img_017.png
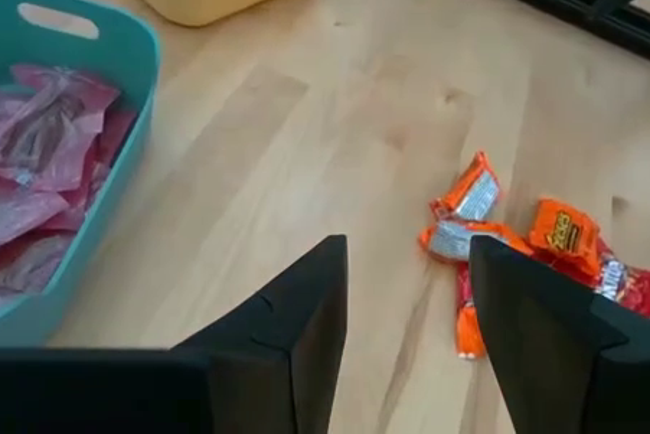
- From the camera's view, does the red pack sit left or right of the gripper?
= left
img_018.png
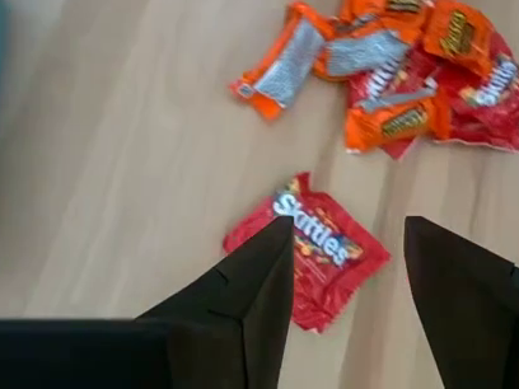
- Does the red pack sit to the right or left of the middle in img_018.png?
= right
